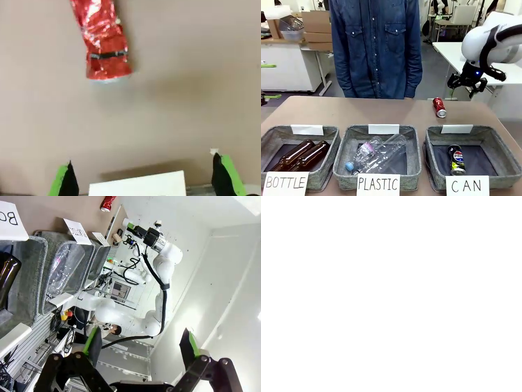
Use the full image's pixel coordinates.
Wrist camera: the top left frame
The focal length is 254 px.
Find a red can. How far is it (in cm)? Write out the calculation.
Pixel: (100, 18)
Opposite edges: (78, 24), (117, 16)
Apparent span = sqrt((117 - 78)^2 + (24 - 16)^2) = 40 px
Real span ≈ 3.9 cm
Depth = focal length * real span / apparent span = 254 * 3.9 / 40 = 24.8 cm
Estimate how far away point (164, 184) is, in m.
0.287
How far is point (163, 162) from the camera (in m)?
0.321
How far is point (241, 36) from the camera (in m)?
0.259
